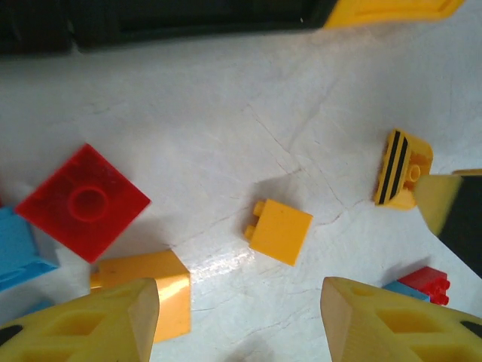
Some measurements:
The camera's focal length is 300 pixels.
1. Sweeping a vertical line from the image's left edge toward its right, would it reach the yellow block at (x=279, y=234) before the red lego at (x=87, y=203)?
No
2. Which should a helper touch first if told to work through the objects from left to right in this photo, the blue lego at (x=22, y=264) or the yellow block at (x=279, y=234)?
The blue lego
